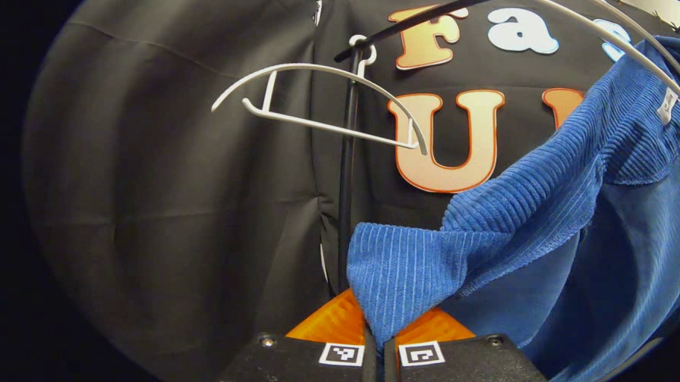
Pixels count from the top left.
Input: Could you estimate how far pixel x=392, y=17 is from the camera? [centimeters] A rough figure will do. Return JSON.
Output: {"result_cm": 60}
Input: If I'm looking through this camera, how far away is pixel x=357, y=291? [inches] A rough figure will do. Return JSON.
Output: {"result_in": 4}
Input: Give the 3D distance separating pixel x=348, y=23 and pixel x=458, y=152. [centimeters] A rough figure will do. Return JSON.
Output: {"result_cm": 66}
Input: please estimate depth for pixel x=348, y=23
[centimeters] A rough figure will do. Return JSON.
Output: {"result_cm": 68}
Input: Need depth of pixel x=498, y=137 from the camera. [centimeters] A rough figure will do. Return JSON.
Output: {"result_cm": 47}
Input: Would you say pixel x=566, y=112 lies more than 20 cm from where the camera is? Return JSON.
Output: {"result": true}
